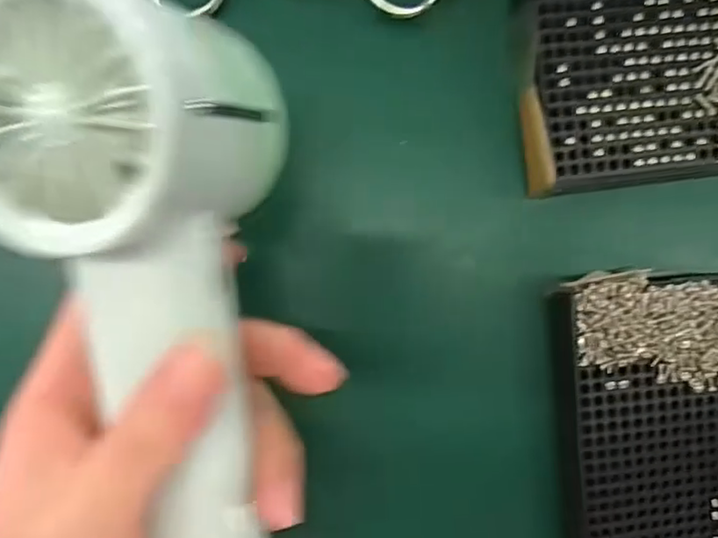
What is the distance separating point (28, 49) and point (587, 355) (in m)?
0.22

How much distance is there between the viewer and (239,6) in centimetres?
25.5

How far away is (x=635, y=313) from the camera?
0.24 meters

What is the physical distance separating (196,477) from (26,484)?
49mm

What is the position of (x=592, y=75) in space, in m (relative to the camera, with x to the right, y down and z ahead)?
(0.100, -0.082, 0.252)

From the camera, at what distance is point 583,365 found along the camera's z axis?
0.25 m

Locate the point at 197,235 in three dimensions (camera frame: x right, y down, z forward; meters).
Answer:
(-0.043, -0.008, 0.170)

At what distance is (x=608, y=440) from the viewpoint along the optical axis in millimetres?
250

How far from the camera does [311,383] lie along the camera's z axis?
173mm

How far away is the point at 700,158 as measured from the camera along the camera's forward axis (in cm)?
25.3

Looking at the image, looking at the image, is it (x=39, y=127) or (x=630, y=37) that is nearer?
(x=39, y=127)

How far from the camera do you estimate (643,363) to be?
250mm

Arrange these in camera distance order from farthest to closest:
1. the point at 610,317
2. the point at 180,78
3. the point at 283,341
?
the point at 610,317, the point at 283,341, the point at 180,78

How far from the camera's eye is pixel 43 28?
14.6cm

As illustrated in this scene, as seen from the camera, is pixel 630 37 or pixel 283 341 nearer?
pixel 283 341

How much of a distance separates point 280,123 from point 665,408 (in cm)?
20.3

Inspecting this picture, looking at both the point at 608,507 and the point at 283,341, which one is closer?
the point at 283,341

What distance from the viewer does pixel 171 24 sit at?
0.14 metres

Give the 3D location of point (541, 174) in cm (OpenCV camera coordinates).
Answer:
(7.7, -3.9, 24.7)

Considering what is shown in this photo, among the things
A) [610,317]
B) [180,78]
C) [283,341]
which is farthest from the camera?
[610,317]

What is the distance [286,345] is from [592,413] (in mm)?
149

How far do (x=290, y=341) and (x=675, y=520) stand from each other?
7.97 inches

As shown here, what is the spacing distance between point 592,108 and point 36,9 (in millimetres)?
200
